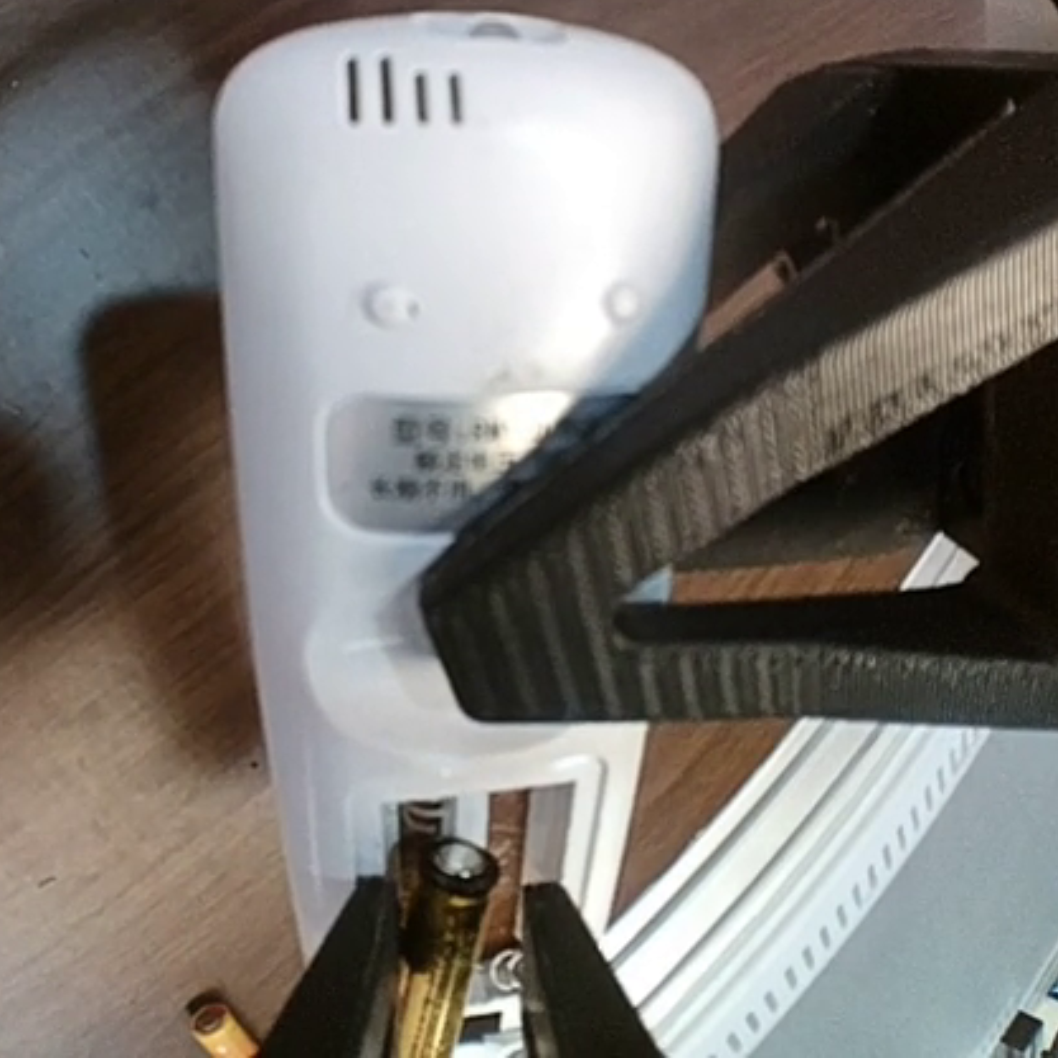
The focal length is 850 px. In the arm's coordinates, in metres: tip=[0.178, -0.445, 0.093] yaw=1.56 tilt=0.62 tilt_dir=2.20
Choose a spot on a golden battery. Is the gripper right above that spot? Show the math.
Golden battery: at (222, 1021)
Where the gripper would land: (459, 917)
Gap right in the picture ≈ -0.014 m
Gap up in the picture ≈ -0.077 m
Picture right, in the arm's axes = (cos(yaw), sin(yaw)) = (cos(1.56), sin(1.56)) = (0.011, 1.000)
Picture up, in the arm's axes = (-sin(yaw), cos(yaw)) = (-1.000, 0.011)
Move = gap right × picture right + gap up × picture up = -0.014 × (0.011, 1.000) + (-0.077) × (-1.000, 0.011) = (0.077, -0.015) m
New position = tip + move = (0.178, -0.445) + (0.077, -0.015) = (0.255, -0.460) m
Distance to move = √(0.077² + (-0.015)²) = 0.078 m
Lined up (within 0.02 m)? 0.078 ≥ 0.02, so no
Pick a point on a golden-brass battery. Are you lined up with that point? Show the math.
Golden-brass battery: at (442, 932)
Where the gripper would land: (459, 917)
Gap right in the picture ≈ -0.004 m
Gap up in the picture ≈ 0.002 m
Picture right, in the arm's axes = (cos(yaw), sin(yaw)) = (cos(1.56), sin(1.56)) = (0.011, 1.000)
Picture up, in the arm's axes = (-sin(yaw), cos(yaw)) = (-1.000, 0.011)
Move = gap right × picture right + gap up × picture up = -0.004 × (0.011, 1.000) + 0.002 × (-1.000, 0.011) = (-0.002, -0.004) m
New position = tip + move = (0.178, -0.445) + (-0.002, -0.004) = (0.176, -0.449) m
Distance to move = √((-0.002)² + (-0.004)²) = 0.004 m
Lined up (within 0.02 m)? 0.004 < 0.02, so yes
